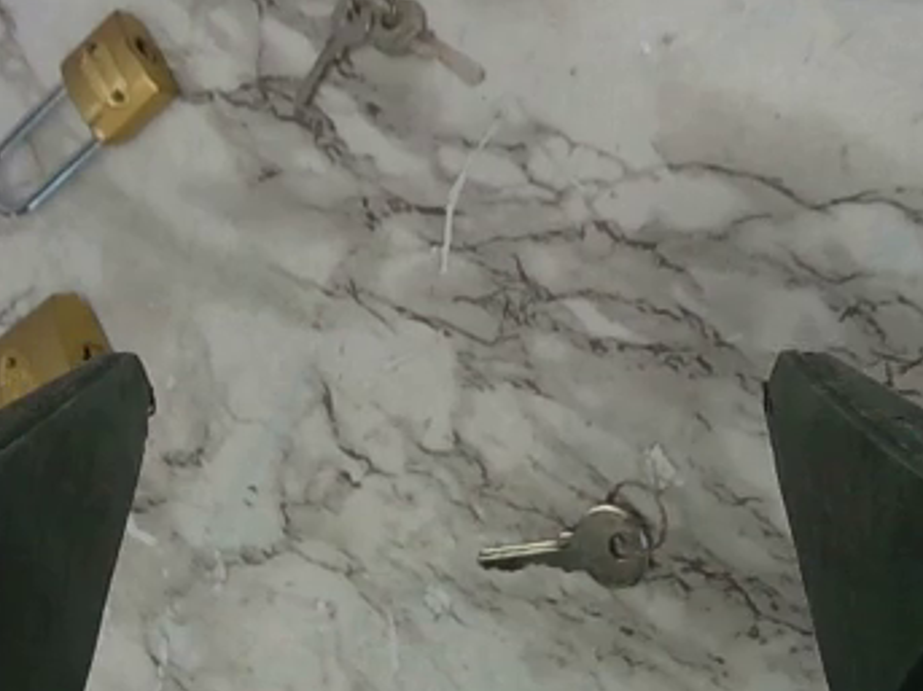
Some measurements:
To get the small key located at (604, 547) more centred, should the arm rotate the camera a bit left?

no

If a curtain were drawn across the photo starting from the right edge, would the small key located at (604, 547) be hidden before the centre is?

yes

